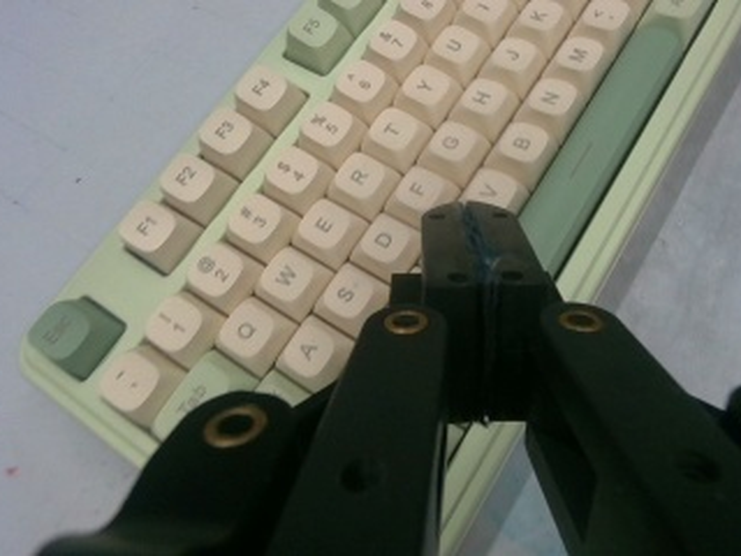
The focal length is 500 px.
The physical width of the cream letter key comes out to two centimetres.
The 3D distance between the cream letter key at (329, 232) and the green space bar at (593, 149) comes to eight centimetres.
